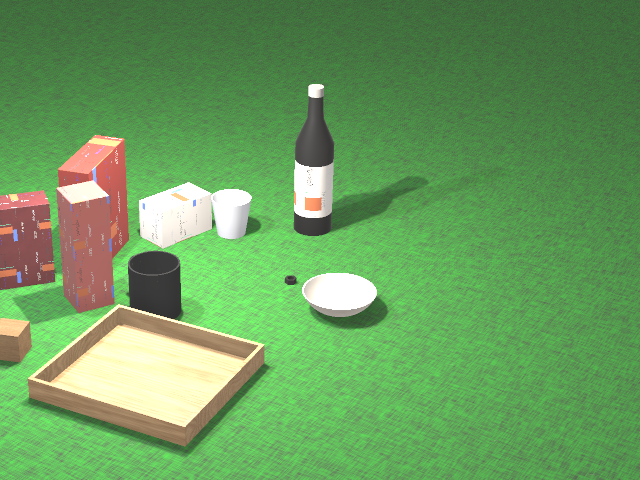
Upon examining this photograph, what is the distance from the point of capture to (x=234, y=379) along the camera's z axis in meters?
2.088

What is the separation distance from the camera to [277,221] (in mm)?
2653

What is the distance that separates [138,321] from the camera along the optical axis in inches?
88.96

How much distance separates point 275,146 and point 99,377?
1001mm

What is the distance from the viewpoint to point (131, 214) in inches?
104.84

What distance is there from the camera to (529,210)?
2.730 metres

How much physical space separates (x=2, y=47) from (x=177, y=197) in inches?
47.98

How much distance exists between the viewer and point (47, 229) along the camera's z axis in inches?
92.69

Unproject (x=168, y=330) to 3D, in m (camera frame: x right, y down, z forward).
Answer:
(-0.259, 0.155, 2.238)

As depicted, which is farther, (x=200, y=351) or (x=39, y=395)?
(x=200, y=351)

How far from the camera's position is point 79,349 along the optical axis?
7.129 ft

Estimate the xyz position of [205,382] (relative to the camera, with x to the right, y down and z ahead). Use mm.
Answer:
(-186, 231, 2123)

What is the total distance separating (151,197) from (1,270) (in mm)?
342

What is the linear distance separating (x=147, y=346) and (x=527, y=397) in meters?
0.639

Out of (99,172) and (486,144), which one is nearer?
(99,172)

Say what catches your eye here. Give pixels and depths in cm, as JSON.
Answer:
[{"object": "cup", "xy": [231, 212], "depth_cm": 254.1}, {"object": "cube", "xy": [14, 339], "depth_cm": 214.7}]

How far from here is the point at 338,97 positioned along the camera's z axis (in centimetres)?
327.4

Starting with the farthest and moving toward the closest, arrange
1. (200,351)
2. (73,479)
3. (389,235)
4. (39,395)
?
(389,235)
(200,351)
(39,395)
(73,479)
